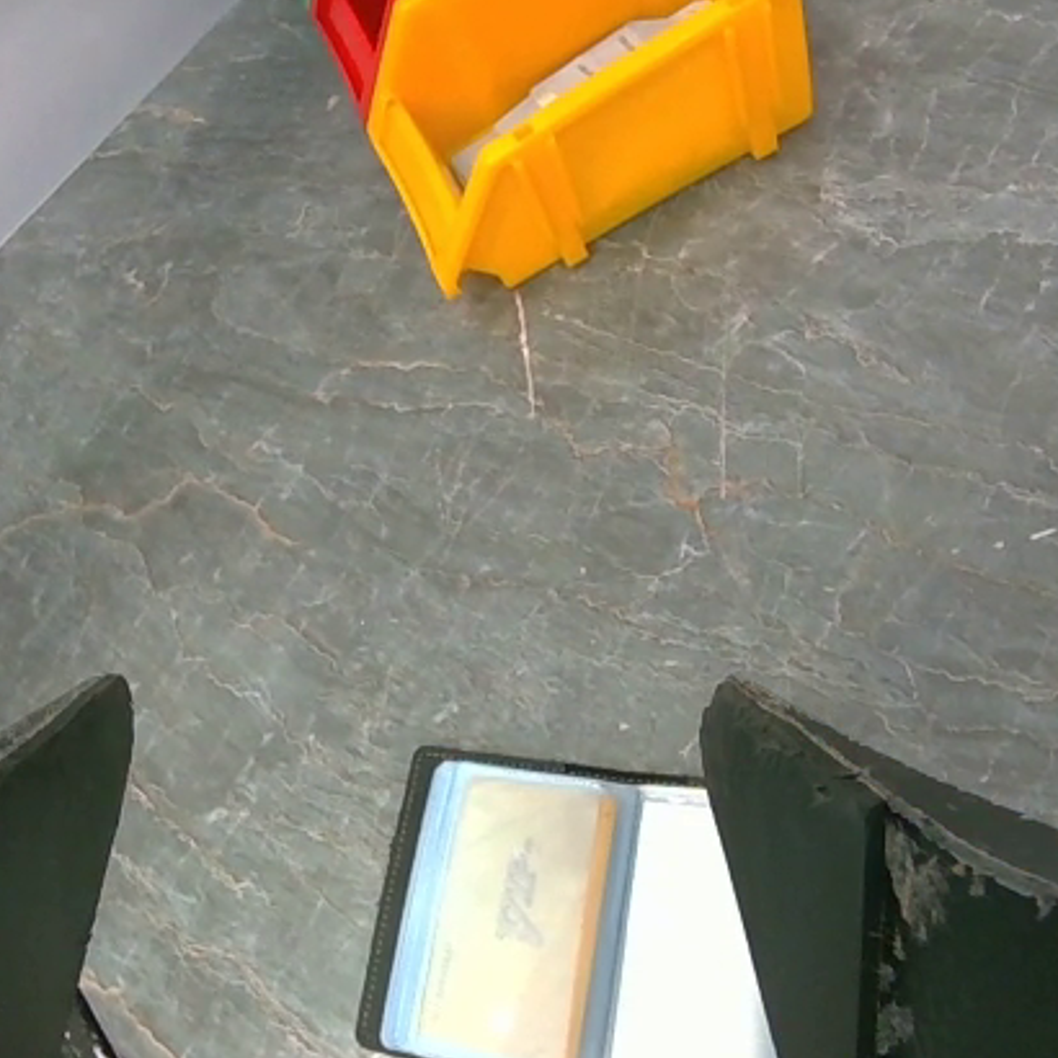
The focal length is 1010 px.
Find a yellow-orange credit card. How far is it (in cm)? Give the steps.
Pixel: (514, 940)
Opposite edges: (496, 1056), (538, 786)
Apparent size = sqrt((538 - 496)**2 + (1056 - 786)**2) = 273 px
True size ~ 8.5 cm
Distance from the camera = focal length * true size / apparent size = 1010 * 8.5 / 273 = 31.4 cm
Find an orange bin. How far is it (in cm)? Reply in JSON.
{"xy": [716, 89], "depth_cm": 38.8}
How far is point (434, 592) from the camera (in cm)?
40.4
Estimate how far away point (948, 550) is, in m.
0.331
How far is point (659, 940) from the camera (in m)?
0.308
